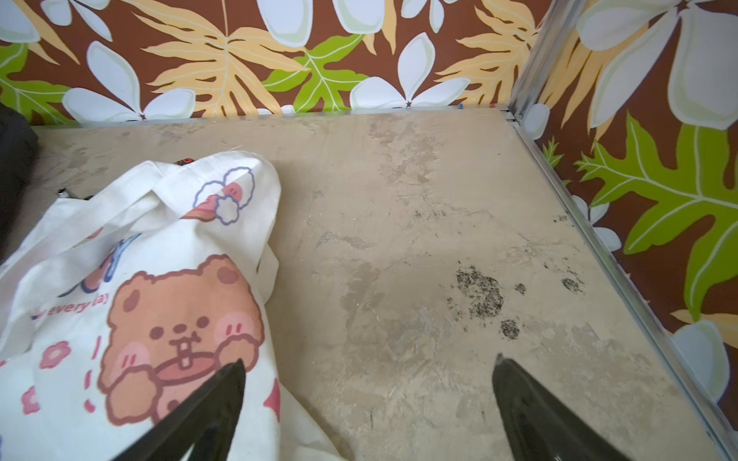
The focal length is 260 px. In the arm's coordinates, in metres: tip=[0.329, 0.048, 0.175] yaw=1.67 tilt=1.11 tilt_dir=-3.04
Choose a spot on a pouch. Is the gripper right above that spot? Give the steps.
Pouch: at (139, 279)
Where the gripper would land: (368, 413)
Gap right in the image ≈ -0.163 m
Gap up in the image ≈ 0.066 m
Image right, in the arm's axes = (cos(yaw), sin(yaw)) = (cos(1.67), sin(1.67)) = (-0.099, 0.995)
Image up, in the arm's axes = (-sin(yaw), cos(yaw)) = (-0.995, -0.099)
Move = gap right * image right + gap up * image up = -0.163 * (-0.099, 0.995) + 0.066 * (-0.995, -0.099) = (-0.050, -0.169) m
New position = tip + move = (0.329, 0.048) + (-0.050, -0.169) = (0.279, -0.121) m
Distance to move = sqrt((-0.050)^2 + (-0.169)^2) = 0.176 m
Lined up (within 0.02 m)? 0.176 >= 0.02, so no
